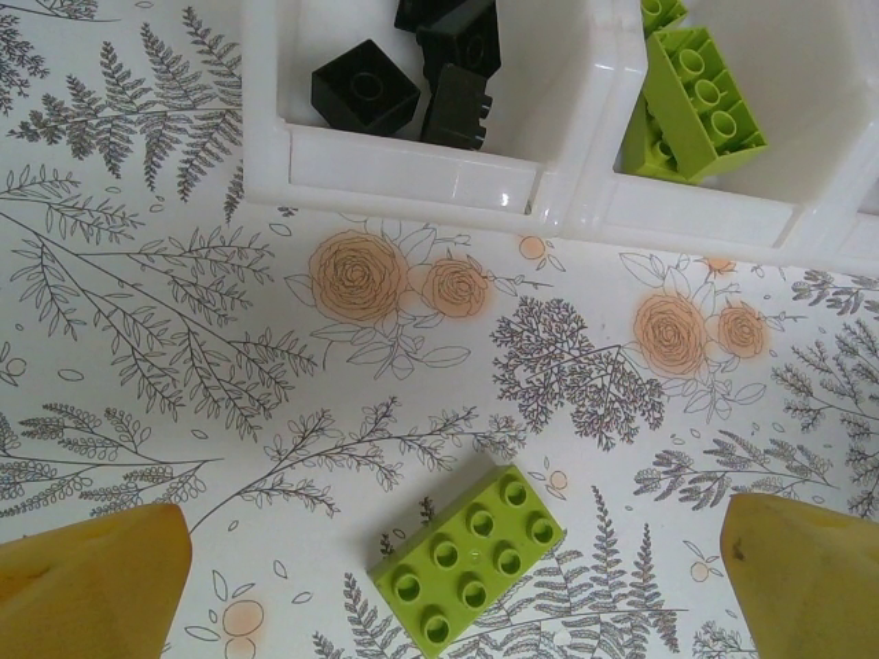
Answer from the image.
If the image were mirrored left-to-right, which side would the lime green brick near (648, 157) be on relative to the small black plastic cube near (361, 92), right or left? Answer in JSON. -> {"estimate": "left"}
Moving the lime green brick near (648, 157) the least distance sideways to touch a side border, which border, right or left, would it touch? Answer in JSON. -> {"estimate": "right"}
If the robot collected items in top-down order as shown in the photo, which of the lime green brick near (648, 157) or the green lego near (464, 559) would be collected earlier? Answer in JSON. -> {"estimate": "the lime green brick"}
